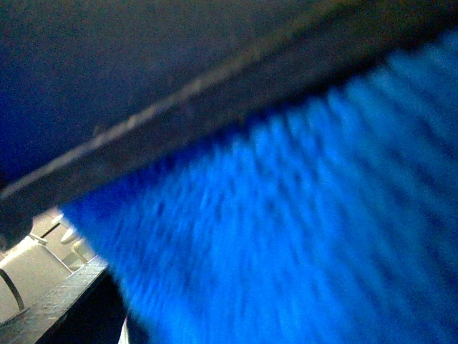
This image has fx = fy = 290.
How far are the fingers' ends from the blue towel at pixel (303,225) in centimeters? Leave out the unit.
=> 5.7
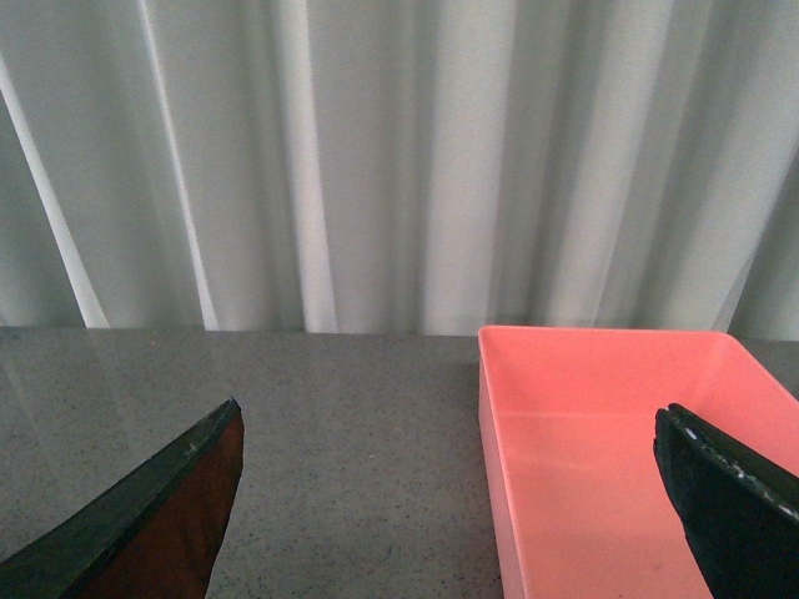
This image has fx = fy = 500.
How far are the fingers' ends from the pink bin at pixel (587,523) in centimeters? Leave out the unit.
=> 36.4
